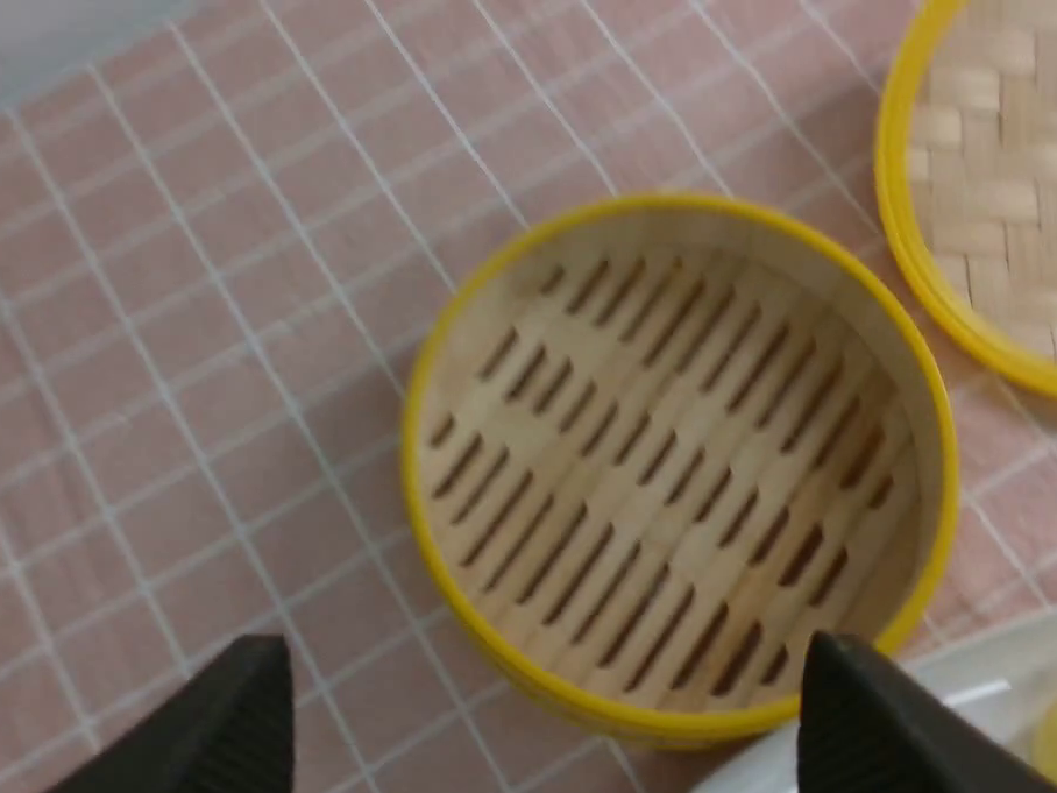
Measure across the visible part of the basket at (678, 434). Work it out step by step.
True size ≈ 21.9 cm
Opposite edges: (455, 611), (904, 313)
Apparent size = sqrt((904 - 455)^2 + (611 - 313)^2) = 539 px
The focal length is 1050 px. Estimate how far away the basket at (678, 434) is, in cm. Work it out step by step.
Depth = focal length * true size / apparent size = 1050 * 21.9 / 539 = 42.7 cm
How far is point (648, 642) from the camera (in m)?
0.431
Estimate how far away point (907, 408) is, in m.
0.447
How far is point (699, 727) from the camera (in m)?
0.385
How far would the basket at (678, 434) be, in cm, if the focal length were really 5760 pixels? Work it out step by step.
Depth = focal length * true size / apparent size = 5760 * 21.9 / 539 = 234.0 cm
